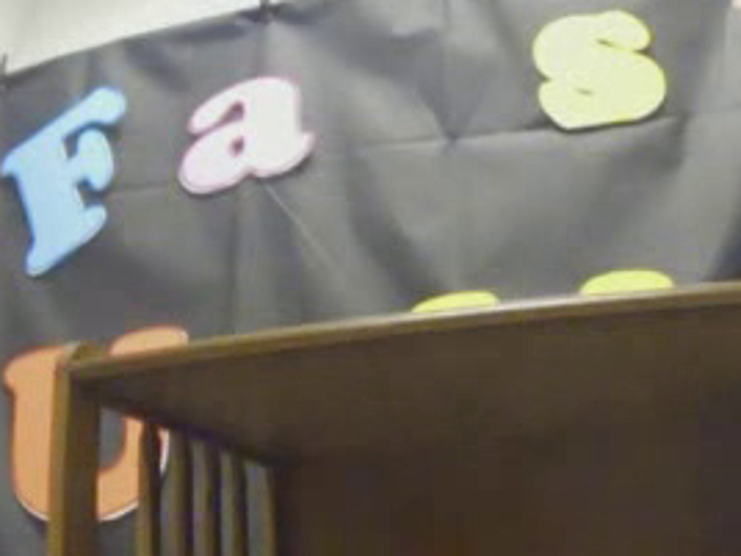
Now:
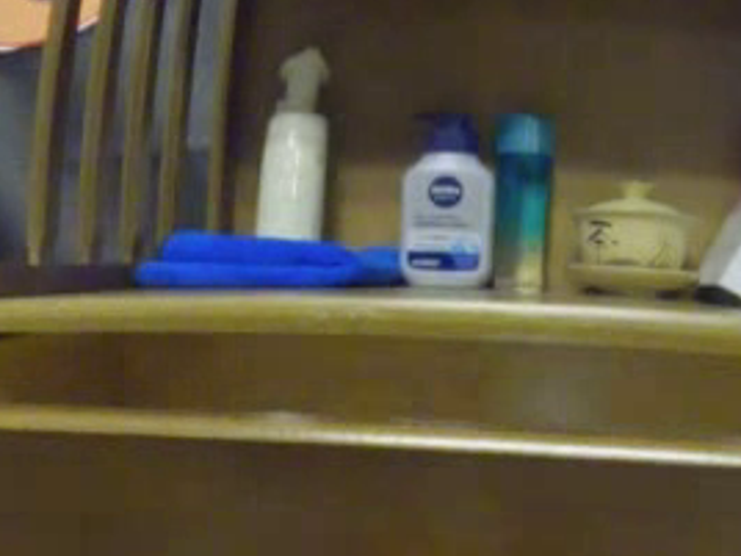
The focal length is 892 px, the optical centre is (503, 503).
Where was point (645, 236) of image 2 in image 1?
out of view
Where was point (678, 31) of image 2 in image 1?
out of view
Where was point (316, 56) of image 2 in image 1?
out of view
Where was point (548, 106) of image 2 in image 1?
out of view
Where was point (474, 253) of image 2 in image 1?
out of view
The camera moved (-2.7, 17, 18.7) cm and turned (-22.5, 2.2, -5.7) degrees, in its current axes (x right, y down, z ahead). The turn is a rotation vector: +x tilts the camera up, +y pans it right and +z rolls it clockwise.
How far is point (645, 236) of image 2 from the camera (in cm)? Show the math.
Match in image 1: out of view, so can't triangulate
Estimated depth ≈ 52.1 cm
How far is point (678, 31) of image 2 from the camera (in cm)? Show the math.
Match in image 1: out of view, so can't triangulate
Estimated depth ≈ 54.8 cm
